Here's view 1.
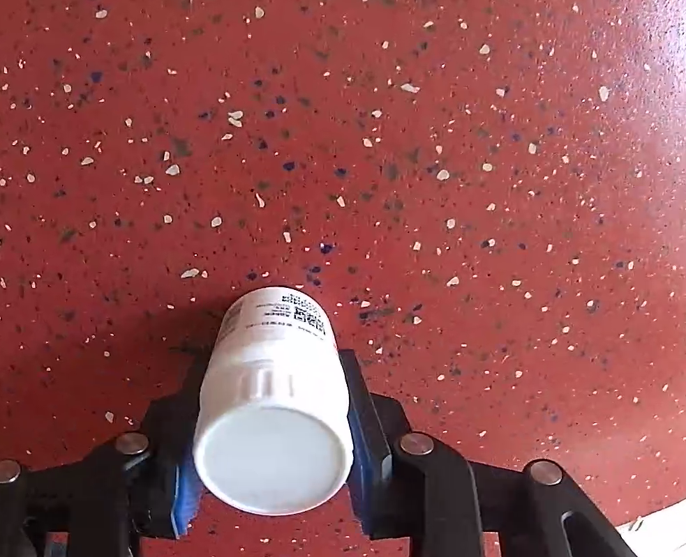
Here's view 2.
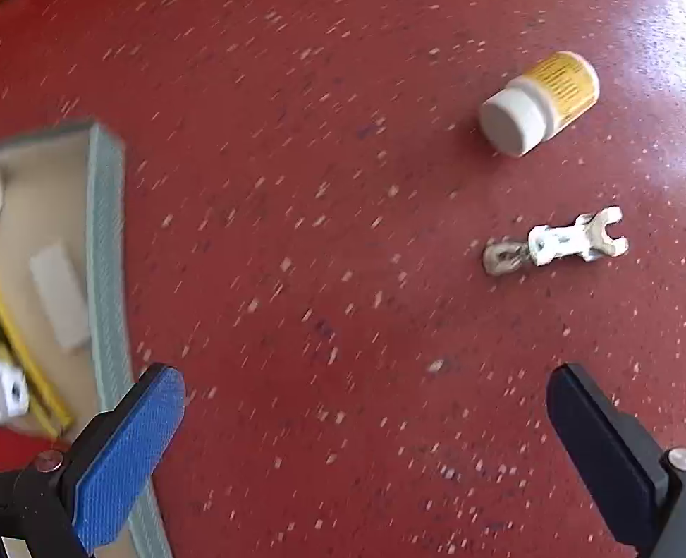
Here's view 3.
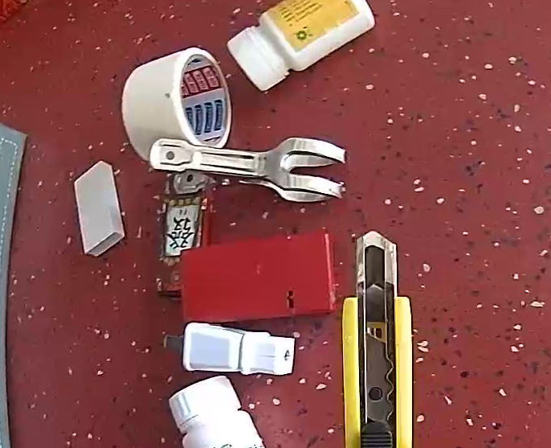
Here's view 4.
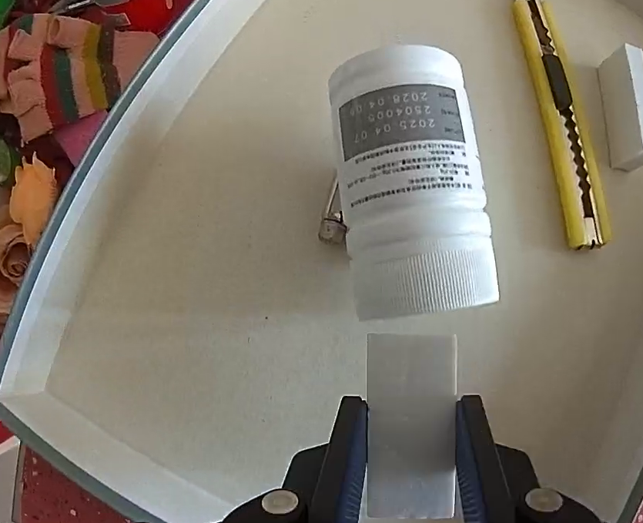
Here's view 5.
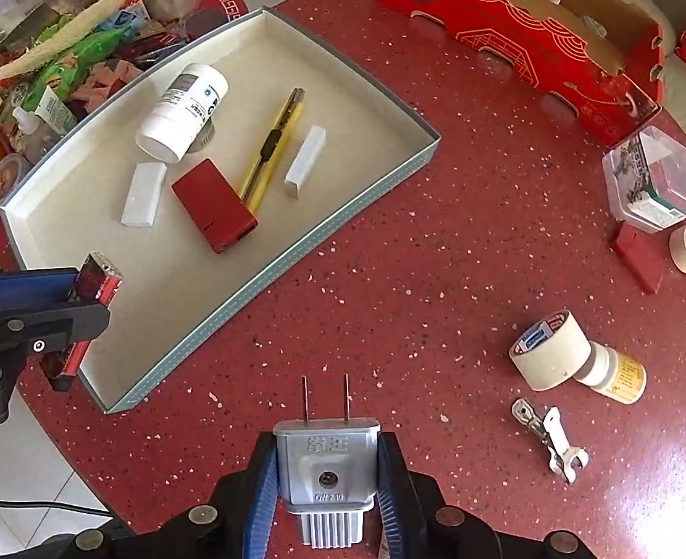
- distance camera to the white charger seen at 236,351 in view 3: 19.3 centimetres
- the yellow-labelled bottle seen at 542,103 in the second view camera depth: 17.7 centimetres
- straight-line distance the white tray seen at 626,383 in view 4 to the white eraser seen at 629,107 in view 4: 10.9 centimetres
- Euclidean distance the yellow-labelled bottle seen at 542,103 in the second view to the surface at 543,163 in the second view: 3.7 centimetres
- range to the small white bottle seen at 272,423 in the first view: 7.2 centimetres
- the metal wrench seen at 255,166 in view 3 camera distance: 21.4 centimetres
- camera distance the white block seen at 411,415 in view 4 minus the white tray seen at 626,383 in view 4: -3.4 centimetres
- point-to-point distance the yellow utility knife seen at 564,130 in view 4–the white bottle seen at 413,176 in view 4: 8.8 centimetres
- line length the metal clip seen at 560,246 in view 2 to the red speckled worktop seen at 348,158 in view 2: 11.1 centimetres
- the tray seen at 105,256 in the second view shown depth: 17.3 centimetres
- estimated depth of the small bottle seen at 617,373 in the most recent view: 22.1 centimetres
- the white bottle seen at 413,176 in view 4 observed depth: 10.8 centimetres
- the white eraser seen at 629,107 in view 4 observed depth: 14.7 centimetres
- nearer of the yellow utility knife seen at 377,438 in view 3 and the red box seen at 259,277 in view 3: The yellow utility knife
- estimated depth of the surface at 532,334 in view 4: 15.4 centimetres
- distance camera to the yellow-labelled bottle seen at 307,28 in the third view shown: 21.4 centimetres
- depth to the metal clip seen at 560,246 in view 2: 19.0 centimetres
